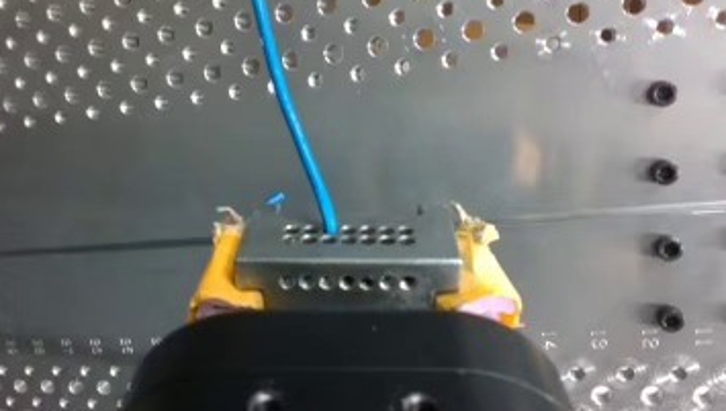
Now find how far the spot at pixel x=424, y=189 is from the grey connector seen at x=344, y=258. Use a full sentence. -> Going straight from the grey connector seen at x=344, y=258 to the spot at pixel x=424, y=189 covers 18.2 centimeters.
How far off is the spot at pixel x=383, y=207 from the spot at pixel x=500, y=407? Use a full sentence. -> The spot at pixel x=500, y=407 and the spot at pixel x=383, y=207 sit about 22.7 centimeters from each other.
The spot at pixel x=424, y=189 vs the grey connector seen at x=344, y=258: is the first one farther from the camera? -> yes
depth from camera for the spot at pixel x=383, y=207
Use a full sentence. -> The camera depth at the spot at pixel x=383, y=207 is 30.0 centimeters.
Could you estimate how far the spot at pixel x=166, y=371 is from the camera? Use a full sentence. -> The estimated depth of the spot at pixel x=166, y=371 from the camera is 8.1 centimeters.
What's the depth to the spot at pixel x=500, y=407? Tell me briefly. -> The depth of the spot at pixel x=500, y=407 is 7.4 centimeters.
